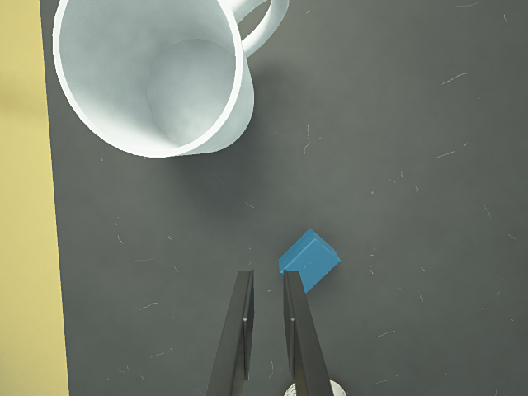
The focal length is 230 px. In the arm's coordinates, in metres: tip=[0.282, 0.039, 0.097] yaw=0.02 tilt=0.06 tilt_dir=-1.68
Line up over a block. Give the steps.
Block: pixel (309, 259)
Where the gripper would land: (268, 228)
Error right in the picture ≈ 0.032 m
Error up in the picture ≈ -0.017 m
Picture right, in the arm's axes = (cos(yaw), sin(yaw)) = (cos(0.02), sin(0.02)) = (1.000, 0.020)
Picture up, in the arm's axes = (-sin(yaw), cos(yaw)) = (-0.020, 1.000)
Move = error right × picture right + error up × picture up = 0.032 × (1.000, 0.020) + (-0.017) × (-0.020, 1.000) = (0.032, -0.016) m
Goal = tip + move = (0.282, 0.039) + (0.032, -0.016) = (0.314, 0.023) m
Distance to move = √(0.032² + (-0.016)²) = 0.036 m
Lined up before the move (within 0.02 m)? 0.036 ≥ 0.02, so no
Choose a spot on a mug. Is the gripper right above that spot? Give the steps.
Mug: pixel (160, 70)
Where the gripper would land: (268, 228)
Error right in the picture ≈ -0.081 m
Error up in the picture ≈ 0.128 m
Picture right, in the arm's axes = (cos(yaw), sin(yaw)) = (cos(0.02), sin(0.02)) = (1.000, 0.020)
Picture up, in the arm's axes = (-sin(yaw), cos(yaw)) = (-0.020, 1.000)
Move = error right × picture right + error up × picture up = -0.081 × (1.000, 0.020) + 0.128 × (-0.020, 1.000) = (-0.084, 0.126) m
Goal = tip + move = (0.282, 0.039) + (-0.084, 0.126) = (0.198, 0.165) m
Distance to move = √((-0.084)² + 0.126²) = 0.151 m
Lined up (within 0.02 m)? 0.151 ≥ 0.02, so no
